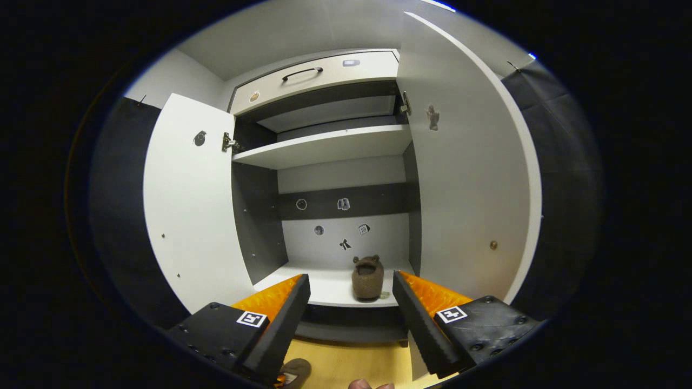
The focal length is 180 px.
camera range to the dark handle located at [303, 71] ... 12.5 inches.
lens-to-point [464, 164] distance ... 5.7 inches.
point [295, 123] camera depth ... 22.8 inches.
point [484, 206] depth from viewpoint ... 4.5 inches.
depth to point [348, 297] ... 14.9 inches.
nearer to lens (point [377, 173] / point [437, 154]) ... Point [437, 154].
